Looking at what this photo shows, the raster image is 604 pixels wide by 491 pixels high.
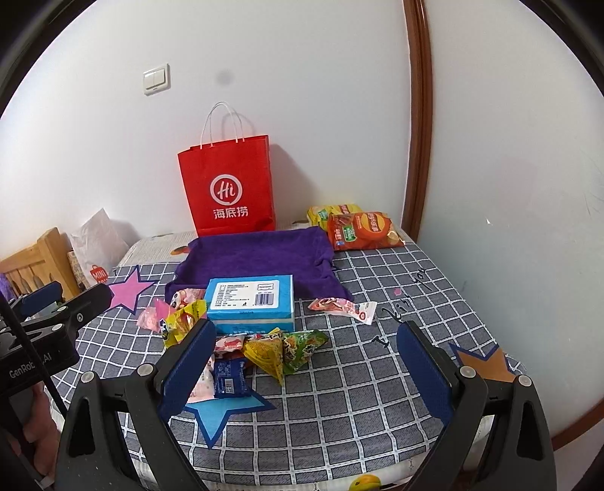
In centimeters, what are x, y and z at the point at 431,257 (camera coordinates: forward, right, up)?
(71.9, 42.9, -0.1)

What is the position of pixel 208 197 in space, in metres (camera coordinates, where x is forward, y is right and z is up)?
(0.551, -0.255, 0.154)

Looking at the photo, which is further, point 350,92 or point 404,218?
point 404,218

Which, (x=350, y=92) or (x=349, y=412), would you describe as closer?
(x=349, y=412)

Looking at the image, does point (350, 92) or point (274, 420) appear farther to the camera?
point (350, 92)

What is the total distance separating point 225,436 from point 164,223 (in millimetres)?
686

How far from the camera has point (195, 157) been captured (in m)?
0.484

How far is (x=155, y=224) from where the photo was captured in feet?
2.216

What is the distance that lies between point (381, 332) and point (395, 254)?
255 mm

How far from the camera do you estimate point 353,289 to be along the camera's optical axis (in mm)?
461

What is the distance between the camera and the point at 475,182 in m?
0.460

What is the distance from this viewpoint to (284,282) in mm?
400

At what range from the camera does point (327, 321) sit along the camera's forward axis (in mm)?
395

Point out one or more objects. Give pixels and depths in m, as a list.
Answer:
- green packet (302,347): 0.307 m
- long pink wrapper (344,308): 0.386 m

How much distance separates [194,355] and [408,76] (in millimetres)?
845

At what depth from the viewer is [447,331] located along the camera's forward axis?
348mm

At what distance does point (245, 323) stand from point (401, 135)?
706mm

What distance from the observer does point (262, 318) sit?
35.5cm
